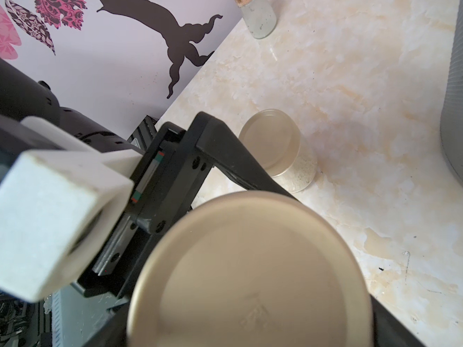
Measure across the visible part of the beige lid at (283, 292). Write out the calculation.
True span ≈ 7.3 cm
Opposite edges: (133, 292), (367, 292)
Span in pixels = 367 - 133 = 234 px
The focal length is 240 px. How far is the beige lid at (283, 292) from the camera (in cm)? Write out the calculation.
Distance = focal length × true span / span in pixels = 240 × 7.3 / 234 = 7.5 cm
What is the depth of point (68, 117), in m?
0.156
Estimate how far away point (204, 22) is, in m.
0.614
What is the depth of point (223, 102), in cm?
53.1
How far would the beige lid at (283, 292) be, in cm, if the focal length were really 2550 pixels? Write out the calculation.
Distance = focal length × true span / span in pixels = 2550 × 7.3 / 234 = 79.6 cm
